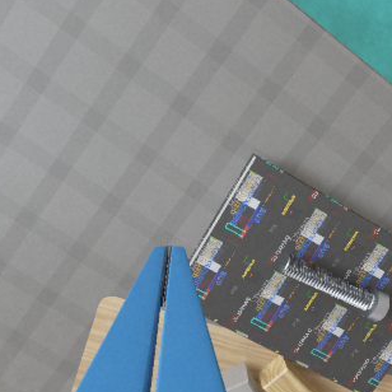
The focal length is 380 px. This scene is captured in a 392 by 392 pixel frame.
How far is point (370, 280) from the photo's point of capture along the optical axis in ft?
1.00

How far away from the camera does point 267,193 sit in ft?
0.94

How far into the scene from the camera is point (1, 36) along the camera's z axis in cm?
27.6

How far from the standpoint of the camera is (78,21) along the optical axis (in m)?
0.27

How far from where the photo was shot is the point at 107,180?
303mm

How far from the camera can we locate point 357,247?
0.30 metres

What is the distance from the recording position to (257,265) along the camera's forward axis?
300mm

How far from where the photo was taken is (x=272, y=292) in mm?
306

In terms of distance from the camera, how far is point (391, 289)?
0.31 m
